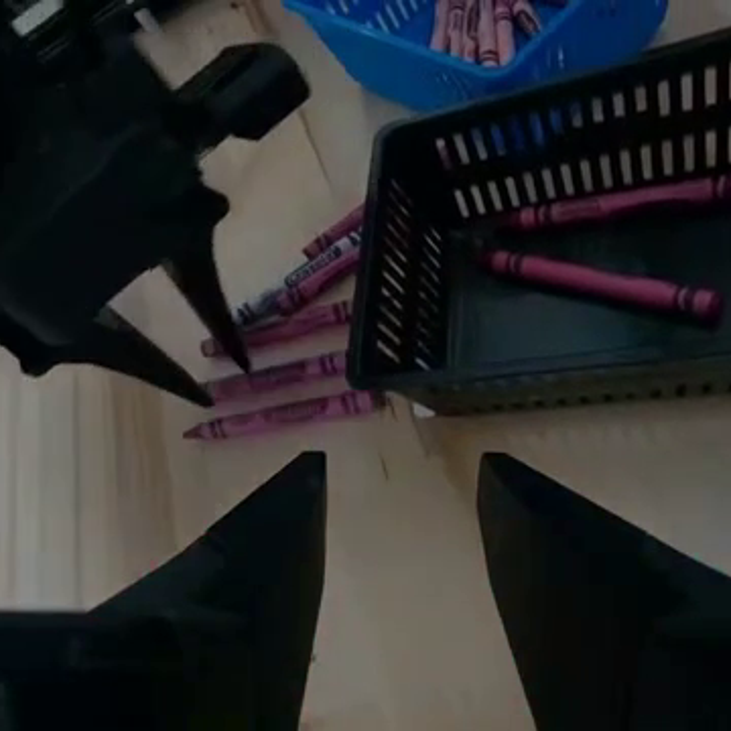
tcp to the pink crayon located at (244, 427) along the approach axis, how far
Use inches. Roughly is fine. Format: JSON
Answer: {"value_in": 6}
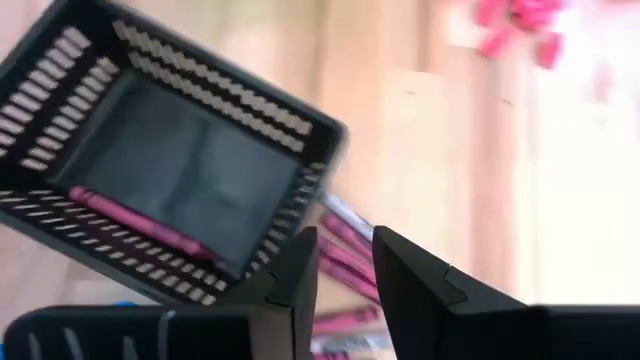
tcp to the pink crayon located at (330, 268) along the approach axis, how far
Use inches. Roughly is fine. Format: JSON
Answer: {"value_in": 3}
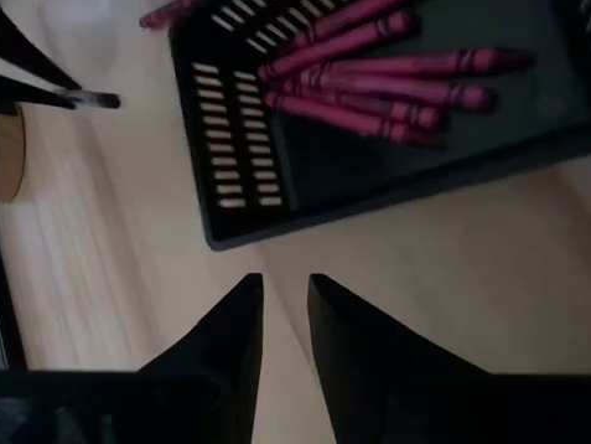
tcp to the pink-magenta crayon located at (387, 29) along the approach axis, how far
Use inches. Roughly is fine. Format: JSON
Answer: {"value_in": 4}
